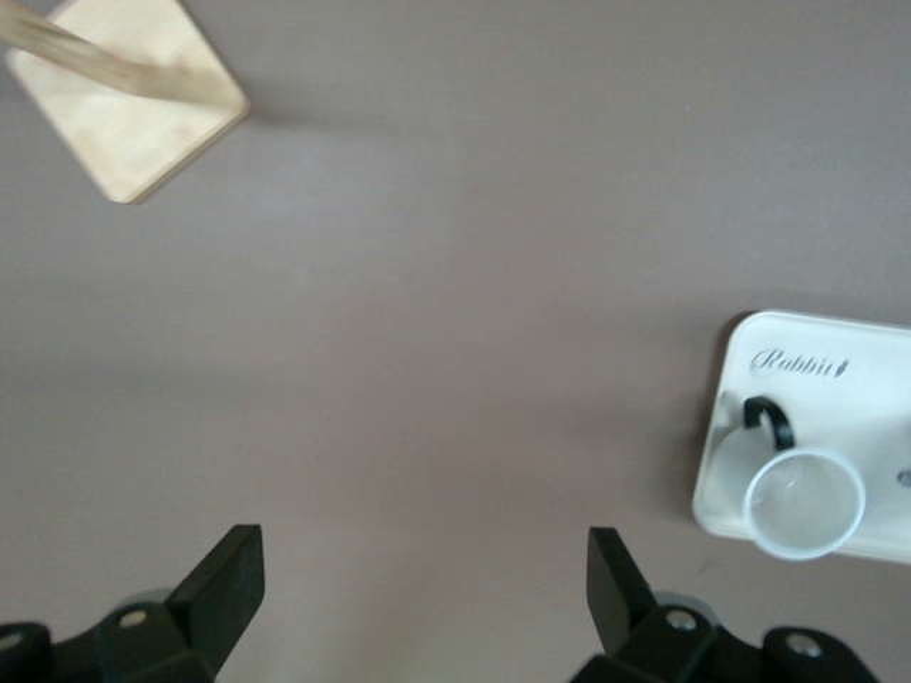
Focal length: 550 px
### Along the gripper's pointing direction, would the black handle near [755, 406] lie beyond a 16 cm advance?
Yes.

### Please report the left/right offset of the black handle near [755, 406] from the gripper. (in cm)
Compared with the fingertips, the black handle near [755, 406] sits off to the side by 27.4 cm right.

